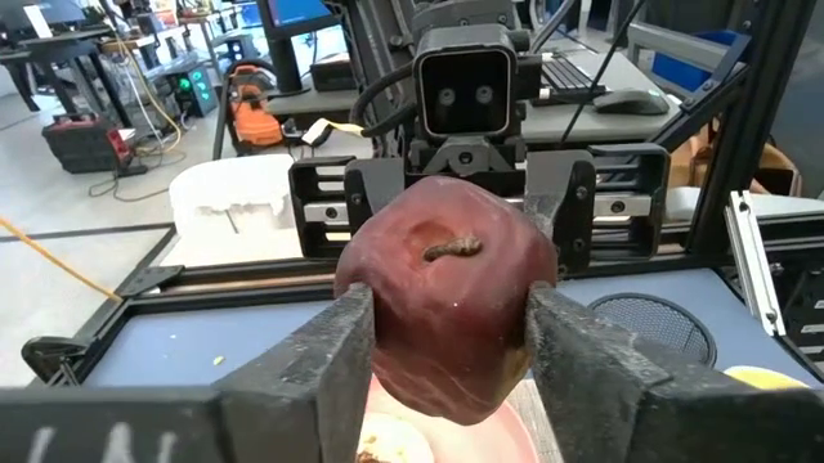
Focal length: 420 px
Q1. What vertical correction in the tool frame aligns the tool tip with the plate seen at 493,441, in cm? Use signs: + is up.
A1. -22.0

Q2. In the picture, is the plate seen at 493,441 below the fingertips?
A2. yes

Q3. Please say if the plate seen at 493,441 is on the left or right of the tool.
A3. right

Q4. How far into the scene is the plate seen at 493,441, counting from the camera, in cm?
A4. 33.9

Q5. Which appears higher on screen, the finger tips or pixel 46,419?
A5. the finger tips

